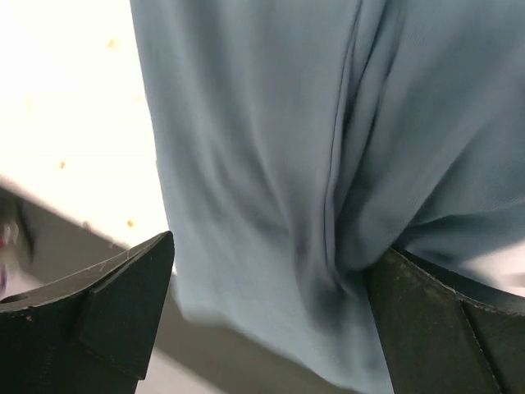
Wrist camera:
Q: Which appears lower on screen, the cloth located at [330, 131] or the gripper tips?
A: the gripper tips
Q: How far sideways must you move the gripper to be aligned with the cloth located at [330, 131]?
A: 24 millimeters right
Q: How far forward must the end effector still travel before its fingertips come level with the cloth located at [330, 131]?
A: approximately 12 millimeters
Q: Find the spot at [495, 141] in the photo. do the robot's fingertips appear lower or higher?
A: lower
